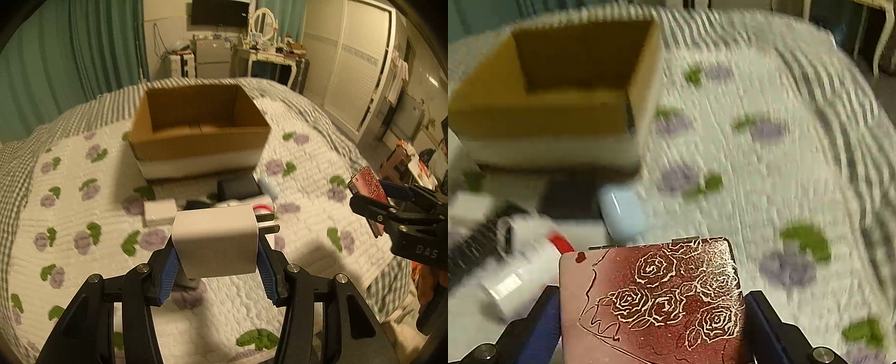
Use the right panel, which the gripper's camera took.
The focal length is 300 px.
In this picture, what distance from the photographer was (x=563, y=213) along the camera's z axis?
26.7 centimetres

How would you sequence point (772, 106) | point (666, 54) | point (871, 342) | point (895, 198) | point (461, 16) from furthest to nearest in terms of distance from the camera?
1. point (461, 16)
2. point (666, 54)
3. point (772, 106)
4. point (895, 198)
5. point (871, 342)

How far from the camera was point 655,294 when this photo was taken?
9.8cm

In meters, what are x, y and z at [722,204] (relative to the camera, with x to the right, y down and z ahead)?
(0.049, 0.021, 0.286)

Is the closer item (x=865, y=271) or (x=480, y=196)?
(x=865, y=271)

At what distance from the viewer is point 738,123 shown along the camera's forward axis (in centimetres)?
35.6

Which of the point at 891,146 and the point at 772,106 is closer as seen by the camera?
the point at 891,146

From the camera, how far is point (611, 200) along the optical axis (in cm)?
26.5

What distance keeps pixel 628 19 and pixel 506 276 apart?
0.333 metres

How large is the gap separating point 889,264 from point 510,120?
36.4cm

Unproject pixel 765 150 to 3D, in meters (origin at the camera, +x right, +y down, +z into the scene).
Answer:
(0.100, -0.034, 0.312)

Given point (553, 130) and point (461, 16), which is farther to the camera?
point (461, 16)

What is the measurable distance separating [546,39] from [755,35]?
14.18 inches

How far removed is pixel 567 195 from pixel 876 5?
7.651 ft

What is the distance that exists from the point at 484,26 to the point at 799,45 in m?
1.980

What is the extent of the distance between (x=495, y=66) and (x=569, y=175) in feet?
0.652

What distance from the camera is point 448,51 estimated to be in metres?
0.594

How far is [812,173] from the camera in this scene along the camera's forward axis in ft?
0.899

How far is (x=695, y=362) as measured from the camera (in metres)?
0.087

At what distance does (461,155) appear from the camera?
1.191 feet

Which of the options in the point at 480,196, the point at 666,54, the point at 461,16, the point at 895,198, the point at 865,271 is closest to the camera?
the point at 865,271

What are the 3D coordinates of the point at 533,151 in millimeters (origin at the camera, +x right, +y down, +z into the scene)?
(-143, -34, 292)

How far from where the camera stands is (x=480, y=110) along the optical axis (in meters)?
0.249
